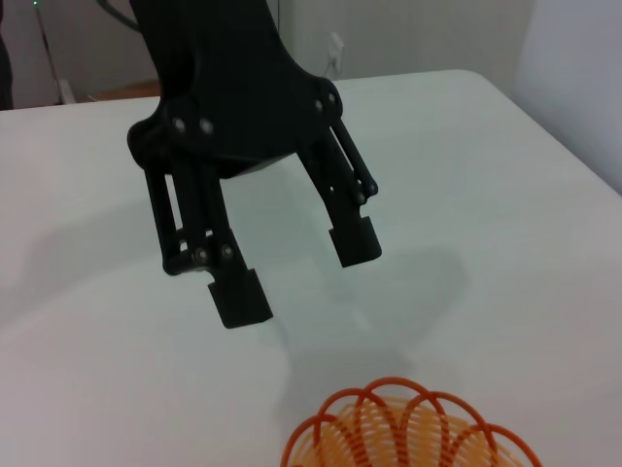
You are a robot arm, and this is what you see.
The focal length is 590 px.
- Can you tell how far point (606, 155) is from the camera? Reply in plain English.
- Estimated at 0.583 m.
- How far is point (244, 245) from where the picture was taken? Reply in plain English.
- Roughly 0.458 m from the viewpoint.
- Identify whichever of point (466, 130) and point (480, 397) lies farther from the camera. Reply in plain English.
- Farther: point (466, 130)
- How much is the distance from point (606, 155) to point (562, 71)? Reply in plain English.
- It comes to 0.106 m.
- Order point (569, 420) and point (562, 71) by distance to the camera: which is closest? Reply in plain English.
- point (569, 420)
